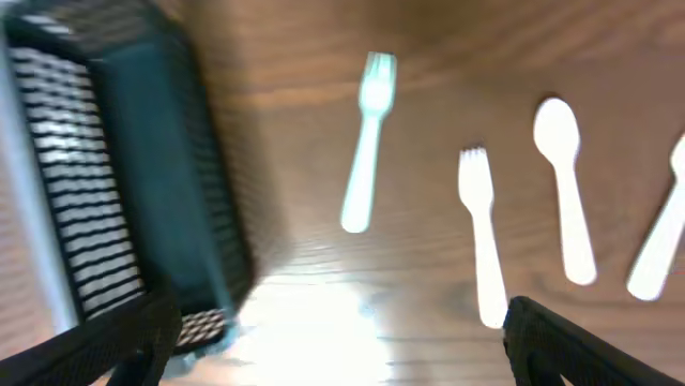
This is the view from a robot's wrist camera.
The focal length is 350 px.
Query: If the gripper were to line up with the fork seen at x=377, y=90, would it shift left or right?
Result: right
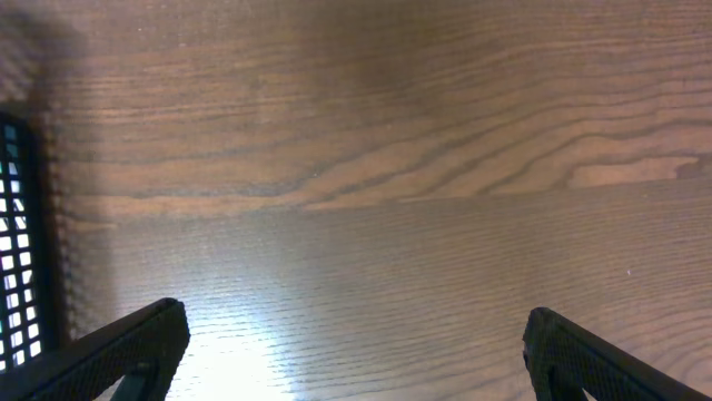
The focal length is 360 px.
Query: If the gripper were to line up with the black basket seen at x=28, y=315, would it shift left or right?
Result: left
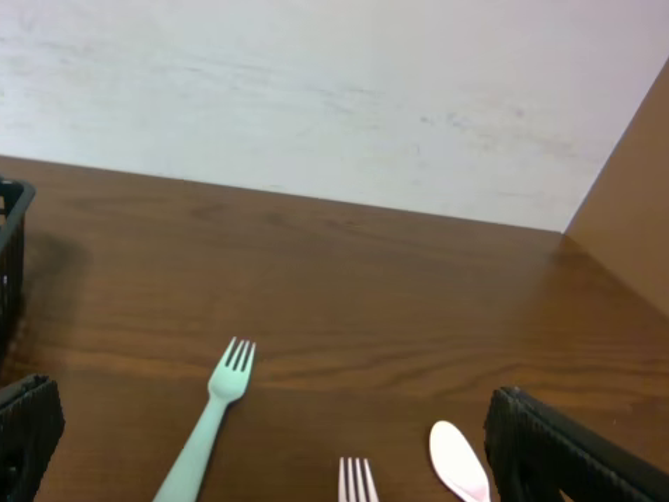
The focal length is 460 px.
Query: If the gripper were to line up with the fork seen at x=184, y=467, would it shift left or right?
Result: left
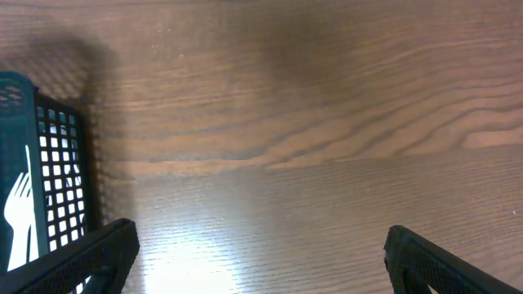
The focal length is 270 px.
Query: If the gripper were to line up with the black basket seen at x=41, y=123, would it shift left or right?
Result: left
